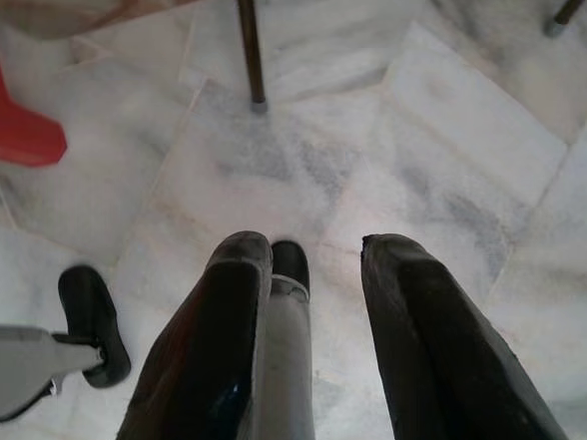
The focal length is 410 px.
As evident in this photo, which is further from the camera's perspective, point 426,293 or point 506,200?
point 506,200

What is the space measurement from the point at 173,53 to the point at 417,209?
45.8 cm

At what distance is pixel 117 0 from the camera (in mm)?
349

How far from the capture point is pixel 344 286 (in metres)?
0.646

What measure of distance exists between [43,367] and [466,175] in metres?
0.622

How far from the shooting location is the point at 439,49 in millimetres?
634

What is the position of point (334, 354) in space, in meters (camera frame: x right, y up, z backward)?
(0.066, -0.218, -0.649)

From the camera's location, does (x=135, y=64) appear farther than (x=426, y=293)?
Yes

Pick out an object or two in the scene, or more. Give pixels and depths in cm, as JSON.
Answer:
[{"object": "board leg", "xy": [250, 48], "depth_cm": 51.0}]

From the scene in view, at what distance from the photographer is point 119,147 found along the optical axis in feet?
2.098

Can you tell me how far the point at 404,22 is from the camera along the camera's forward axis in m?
0.632

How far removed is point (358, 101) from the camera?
0.636 metres

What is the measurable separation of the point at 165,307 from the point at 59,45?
0.449 m

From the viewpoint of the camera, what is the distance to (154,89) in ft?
2.082

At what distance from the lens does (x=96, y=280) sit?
2.090 feet

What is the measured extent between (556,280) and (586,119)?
0.265 m

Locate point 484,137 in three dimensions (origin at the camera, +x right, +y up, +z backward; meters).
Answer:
(0.305, 0.133, -0.639)

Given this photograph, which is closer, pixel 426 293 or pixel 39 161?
pixel 426 293
